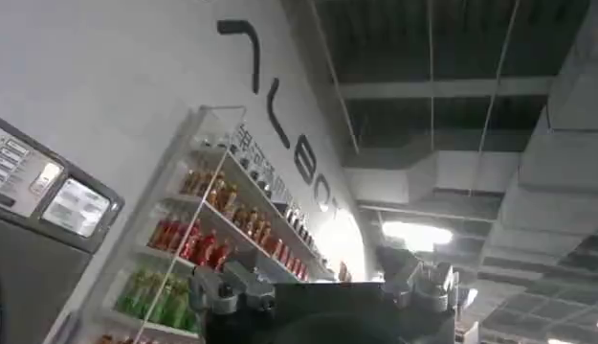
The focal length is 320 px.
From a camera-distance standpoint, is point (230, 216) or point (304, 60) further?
point (304, 60)

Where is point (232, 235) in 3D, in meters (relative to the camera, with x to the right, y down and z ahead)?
(-0.421, 0.403, 2.025)

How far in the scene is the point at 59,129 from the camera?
53.87 inches

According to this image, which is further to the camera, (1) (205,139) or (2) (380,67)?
(2) (380,67)

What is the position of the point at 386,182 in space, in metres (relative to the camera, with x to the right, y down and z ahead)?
(1.369, 0.166, 4.954)

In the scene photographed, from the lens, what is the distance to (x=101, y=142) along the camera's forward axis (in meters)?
1.537

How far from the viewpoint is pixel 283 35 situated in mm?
3041

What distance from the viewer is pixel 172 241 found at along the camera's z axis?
1.682 m

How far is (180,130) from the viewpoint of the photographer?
1969mm

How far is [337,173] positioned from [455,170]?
1823mm

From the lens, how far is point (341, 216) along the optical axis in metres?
5.169

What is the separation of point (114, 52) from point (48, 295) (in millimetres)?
1333

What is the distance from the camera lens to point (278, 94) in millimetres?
3043

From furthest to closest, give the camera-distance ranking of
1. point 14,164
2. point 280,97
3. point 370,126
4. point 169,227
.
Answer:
1. point 370,126
2. point 280,97
3. point 169,227
4. point 14,164

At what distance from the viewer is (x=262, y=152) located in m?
2.841

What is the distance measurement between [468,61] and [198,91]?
3087 millimetres

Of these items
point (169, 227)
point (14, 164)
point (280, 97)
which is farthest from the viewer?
point (280, 97)

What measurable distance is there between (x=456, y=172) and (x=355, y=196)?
1.736 meters

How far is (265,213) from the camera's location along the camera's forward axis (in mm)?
2397

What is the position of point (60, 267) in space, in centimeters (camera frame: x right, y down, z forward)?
(-45.6, 18.3, 60.6)

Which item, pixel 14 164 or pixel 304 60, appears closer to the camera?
pixel 14 164

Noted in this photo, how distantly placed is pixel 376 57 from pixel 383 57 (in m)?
0.090

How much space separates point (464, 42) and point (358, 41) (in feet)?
4.371
